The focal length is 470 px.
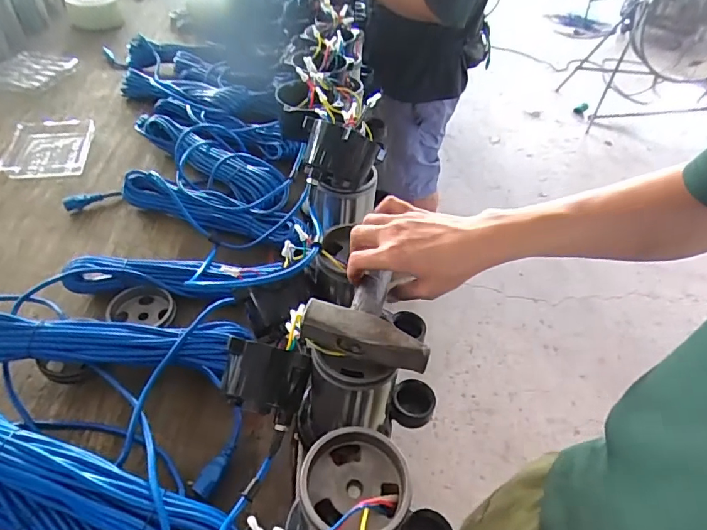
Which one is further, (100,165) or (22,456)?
(100,165)

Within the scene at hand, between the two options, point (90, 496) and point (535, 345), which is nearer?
point (90, 496)

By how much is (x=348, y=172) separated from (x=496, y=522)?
0.46 m

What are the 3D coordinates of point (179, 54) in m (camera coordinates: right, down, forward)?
(-0.459, -0.555, 1.240)

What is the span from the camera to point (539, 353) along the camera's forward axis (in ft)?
5.78

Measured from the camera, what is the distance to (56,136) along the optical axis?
1014 mm

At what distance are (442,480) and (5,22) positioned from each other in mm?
1797

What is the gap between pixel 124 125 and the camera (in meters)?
1.10

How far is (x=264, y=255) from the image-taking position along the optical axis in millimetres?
866

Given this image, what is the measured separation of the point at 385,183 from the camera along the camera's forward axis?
5.199 feet

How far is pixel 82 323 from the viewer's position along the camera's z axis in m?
0.60

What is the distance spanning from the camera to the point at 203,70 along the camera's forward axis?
4.082 feet

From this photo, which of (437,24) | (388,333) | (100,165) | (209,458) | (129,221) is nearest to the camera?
(388,333)

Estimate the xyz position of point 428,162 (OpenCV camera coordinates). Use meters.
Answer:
(0.260, -0.353, 1.622)

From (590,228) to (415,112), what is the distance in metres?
1.10

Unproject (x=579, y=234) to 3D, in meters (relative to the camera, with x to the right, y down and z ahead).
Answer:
(0.208, -0.028, 0.431)

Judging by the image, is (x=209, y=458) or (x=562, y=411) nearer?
(x=209, y=458)

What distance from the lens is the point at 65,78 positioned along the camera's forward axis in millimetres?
1233

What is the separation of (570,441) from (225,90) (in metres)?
1.42

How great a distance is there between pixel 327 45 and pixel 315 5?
448mm

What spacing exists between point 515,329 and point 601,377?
0.34 meters

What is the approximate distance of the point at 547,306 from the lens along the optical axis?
1.97m

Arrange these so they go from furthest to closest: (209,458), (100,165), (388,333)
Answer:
(100,165) > (209,458) > (388,333)
